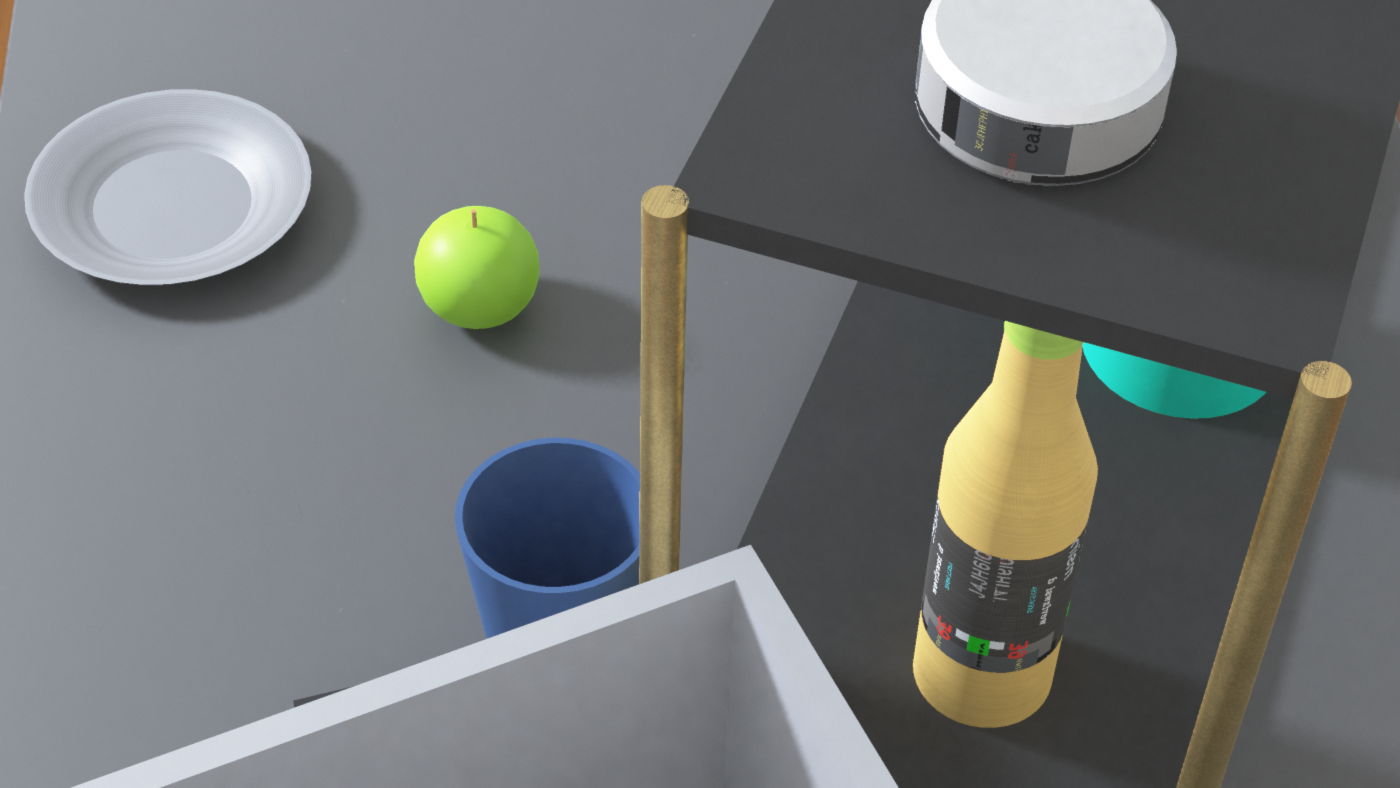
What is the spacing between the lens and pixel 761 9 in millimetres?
1382

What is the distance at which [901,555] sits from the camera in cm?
111.2

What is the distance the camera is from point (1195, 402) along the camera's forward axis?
3.813 ft

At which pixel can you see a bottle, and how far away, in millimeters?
(1007,537), 956 millimeters

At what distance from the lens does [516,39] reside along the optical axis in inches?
53.57

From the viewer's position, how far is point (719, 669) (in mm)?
941

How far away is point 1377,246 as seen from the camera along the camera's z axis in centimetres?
126.8

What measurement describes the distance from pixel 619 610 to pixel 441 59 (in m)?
0.536

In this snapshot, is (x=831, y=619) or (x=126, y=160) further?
(x=126, y=160)

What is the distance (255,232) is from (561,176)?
161mm

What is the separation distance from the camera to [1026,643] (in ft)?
3.310

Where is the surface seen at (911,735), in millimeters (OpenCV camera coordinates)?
(89, 144, 1048)

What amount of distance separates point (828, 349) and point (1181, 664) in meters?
0.234

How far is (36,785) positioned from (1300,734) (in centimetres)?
53.6

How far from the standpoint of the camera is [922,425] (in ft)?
3.818

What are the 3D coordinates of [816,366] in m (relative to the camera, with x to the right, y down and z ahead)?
(0.056, -0.013, 1.204)

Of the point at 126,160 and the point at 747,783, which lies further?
the point at 126,160

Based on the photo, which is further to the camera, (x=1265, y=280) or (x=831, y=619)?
(x=831, y=619)

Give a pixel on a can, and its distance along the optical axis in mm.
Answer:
(1045, 85), 809 mm
